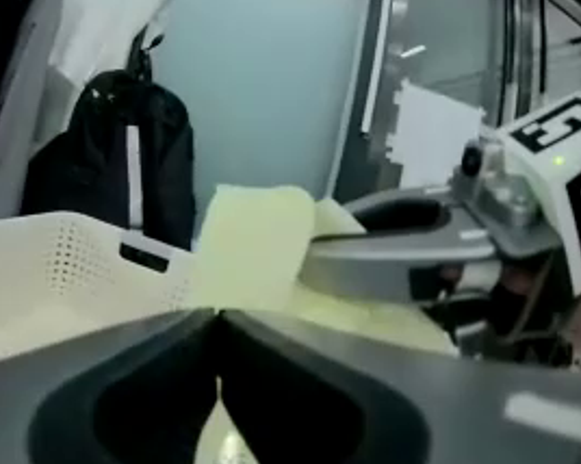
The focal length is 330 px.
From where the camera is, is the black backpack at column 124, row 163 the more distant one compared to the spot at pixel column 328, row 165? Yes or no?
no
Would you say the spot at pixel column 217, row 163 sits under 2.9m away from the camera? Yes or no?
yes
Camera-to-spot at pixel column 202, row 163 range? Round it.
about 1.2m
